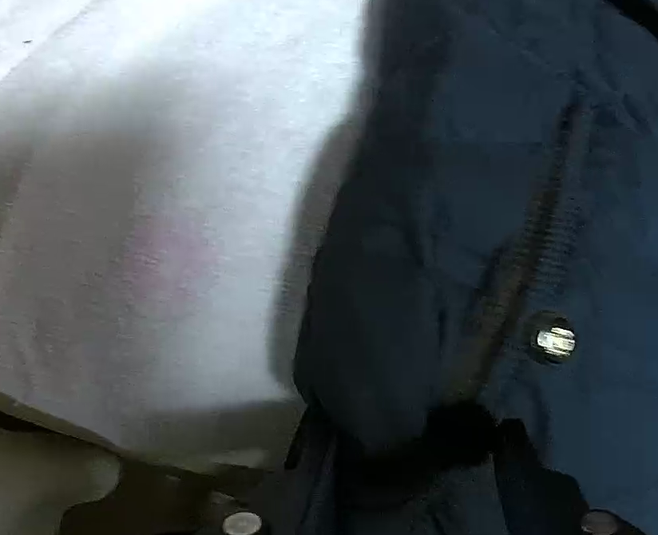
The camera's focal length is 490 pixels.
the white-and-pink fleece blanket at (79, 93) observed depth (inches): 5.0
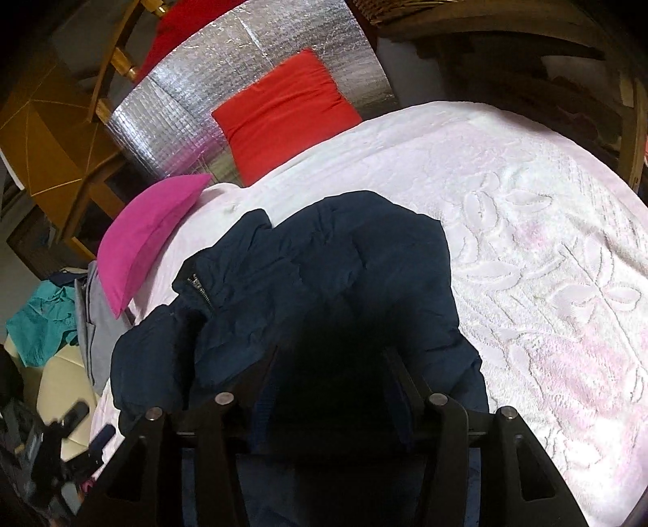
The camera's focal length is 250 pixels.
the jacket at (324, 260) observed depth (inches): 8.9
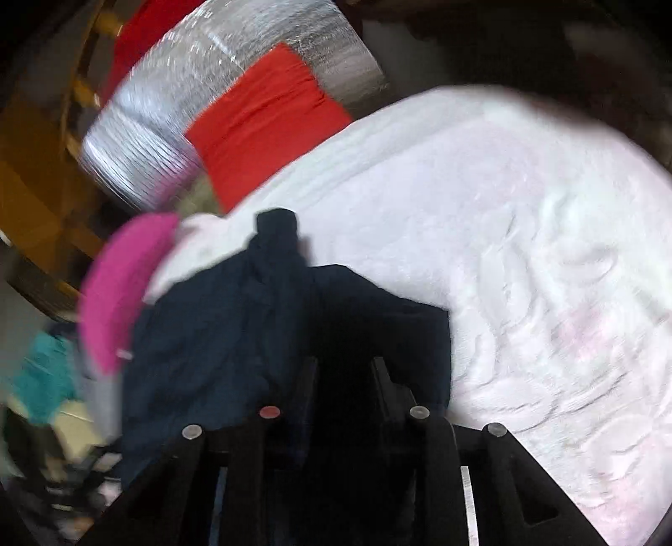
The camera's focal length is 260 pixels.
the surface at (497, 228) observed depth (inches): 5.5
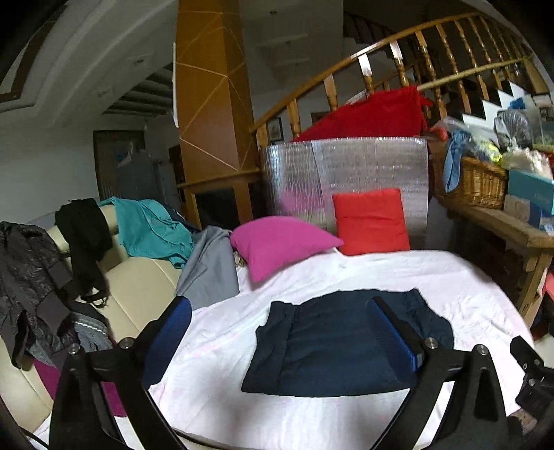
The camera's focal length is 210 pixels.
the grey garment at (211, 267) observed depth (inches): 31.2
